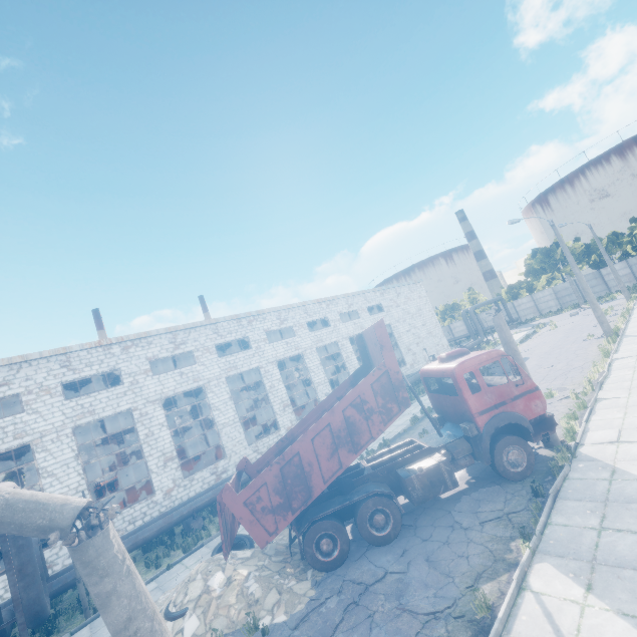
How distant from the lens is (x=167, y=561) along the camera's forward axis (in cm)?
1330

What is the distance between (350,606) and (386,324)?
103 feet

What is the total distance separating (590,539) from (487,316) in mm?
54829

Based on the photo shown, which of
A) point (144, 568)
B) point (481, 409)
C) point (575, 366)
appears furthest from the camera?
point (575, 366)

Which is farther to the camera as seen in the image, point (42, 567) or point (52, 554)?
point (52, 554)

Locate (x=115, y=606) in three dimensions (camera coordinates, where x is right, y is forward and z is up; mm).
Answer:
(-1945, 3075, -2772)

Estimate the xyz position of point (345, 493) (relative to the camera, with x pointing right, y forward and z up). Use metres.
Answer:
(0.76, 8.99, -4.92)

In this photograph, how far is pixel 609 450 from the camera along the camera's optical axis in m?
9.15

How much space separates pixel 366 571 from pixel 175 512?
11.1 meters

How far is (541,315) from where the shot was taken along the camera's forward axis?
160 feet

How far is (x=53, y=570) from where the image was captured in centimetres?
1509

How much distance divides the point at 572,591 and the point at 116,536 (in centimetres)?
733

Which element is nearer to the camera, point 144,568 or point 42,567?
point 42,567

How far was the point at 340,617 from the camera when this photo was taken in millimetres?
6868

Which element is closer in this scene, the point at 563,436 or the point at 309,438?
the point at 309,438

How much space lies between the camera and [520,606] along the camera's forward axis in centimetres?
566

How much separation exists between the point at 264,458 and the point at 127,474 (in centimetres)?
2531

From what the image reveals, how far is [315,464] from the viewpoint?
28.7ft

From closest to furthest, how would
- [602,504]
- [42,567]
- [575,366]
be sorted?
[602,504], [42,567], [575,366]

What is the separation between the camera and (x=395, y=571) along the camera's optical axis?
7625mm

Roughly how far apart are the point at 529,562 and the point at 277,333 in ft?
113

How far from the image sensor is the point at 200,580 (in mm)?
8751

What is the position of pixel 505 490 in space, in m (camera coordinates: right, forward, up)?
(5.37, 9.21, -4.96)
